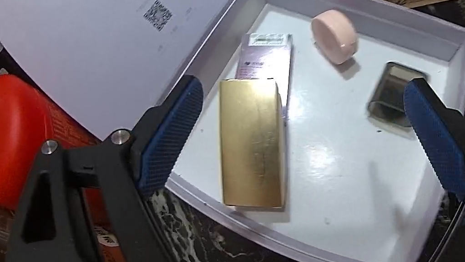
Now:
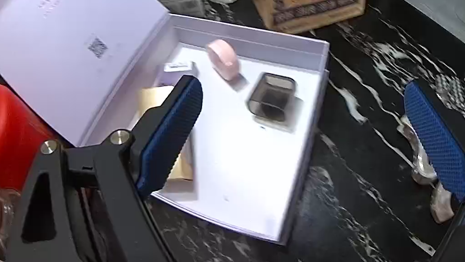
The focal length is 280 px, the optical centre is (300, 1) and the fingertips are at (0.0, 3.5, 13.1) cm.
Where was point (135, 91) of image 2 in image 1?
[210, 74]
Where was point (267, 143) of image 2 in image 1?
[384, 153]
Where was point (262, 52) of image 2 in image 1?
[383, 31]
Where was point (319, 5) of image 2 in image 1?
out of view
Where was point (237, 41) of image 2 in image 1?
[352, 13]
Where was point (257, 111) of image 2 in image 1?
[374, 109]
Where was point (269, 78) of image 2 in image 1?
[394, 68]
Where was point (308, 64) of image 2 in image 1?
[441, 53]
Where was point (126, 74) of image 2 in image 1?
[198, 52]
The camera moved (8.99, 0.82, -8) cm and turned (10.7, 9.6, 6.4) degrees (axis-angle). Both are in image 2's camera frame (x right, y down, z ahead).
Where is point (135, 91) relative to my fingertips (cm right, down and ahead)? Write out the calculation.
Match in image 1: (210, 74)
Lens distortion: too large to triangulate
Depth ≈ 28.8 cm
Right of the camera ≈ -20.3 cm
Down from the camera ≈ 11.1 cm
Offset = (right, down, depth) - fingertips = (-20.3, 11.1, 28.8) - (0.0, 3.5, 13.1) = (-20.3, 7.6, 15.7) cm
Between the fingers? no
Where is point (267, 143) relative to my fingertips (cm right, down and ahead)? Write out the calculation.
Match in image 1: (384, 153)
Lens distortion: too large to triangulate
Depth ≈ 27.3 cm
Right of the camera ≈ -3.6 cm
Down from the camera ≈ 15.3 cm
Offset = (right, down, depth) - fingertips = (-3.6, 15.3, 27.3) - (0.0, 3.5, 13.1) = (-3.6, 11.8, 14.2) cm
Between the fingers? no
